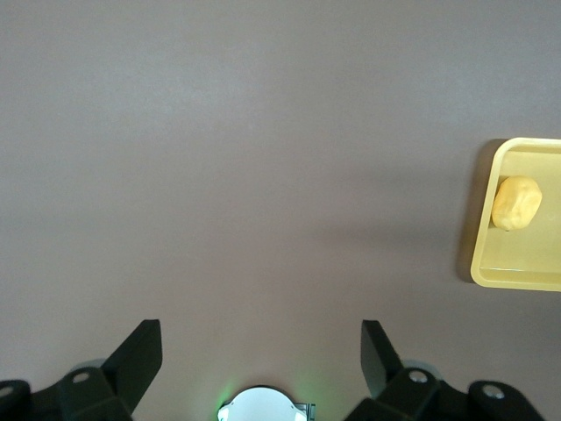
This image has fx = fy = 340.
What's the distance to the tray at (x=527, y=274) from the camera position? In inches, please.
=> Looks like 23.8 inches.
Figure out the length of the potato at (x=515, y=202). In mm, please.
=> It measures roughly 91 millimeters.
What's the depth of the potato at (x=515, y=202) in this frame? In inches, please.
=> I'd estimate 21.0 inches.
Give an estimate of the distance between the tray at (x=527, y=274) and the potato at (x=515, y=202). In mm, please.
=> About 161 millimeters apart.
